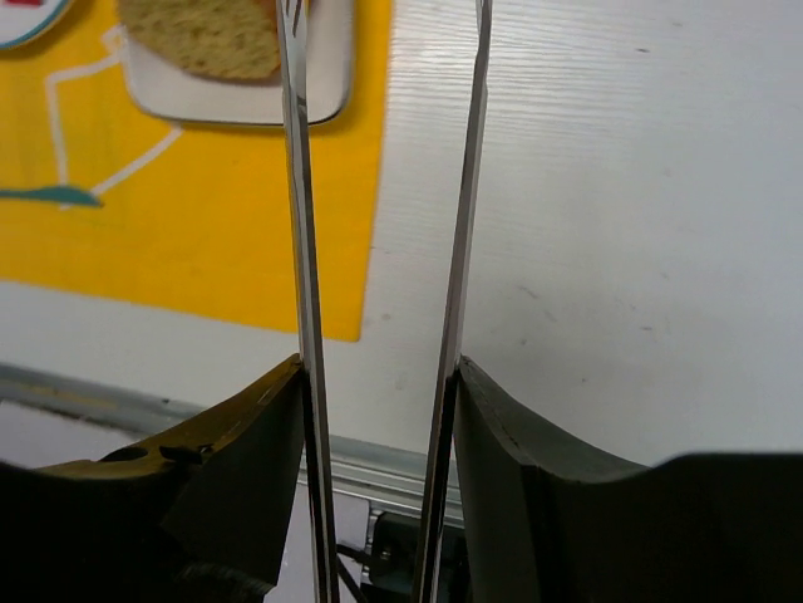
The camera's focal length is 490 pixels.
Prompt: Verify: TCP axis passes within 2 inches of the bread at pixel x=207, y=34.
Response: Nope.

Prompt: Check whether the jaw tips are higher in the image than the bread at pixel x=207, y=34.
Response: Nope.

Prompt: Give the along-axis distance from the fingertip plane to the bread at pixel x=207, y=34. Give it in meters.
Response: 0.228 meters.

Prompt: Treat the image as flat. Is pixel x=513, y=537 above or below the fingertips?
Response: Below.

